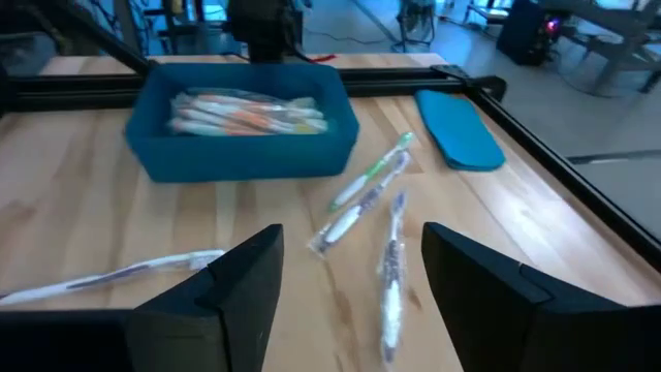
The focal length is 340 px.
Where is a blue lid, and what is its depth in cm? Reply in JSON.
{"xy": [461, 130], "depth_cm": 51.4}
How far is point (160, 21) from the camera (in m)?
2.31
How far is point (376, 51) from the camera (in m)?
2.75
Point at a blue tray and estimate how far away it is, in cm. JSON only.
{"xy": [243, 114], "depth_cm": 43.1}
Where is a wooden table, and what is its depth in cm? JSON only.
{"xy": [356, 267], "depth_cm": 32.6}
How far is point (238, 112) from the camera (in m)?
0.43
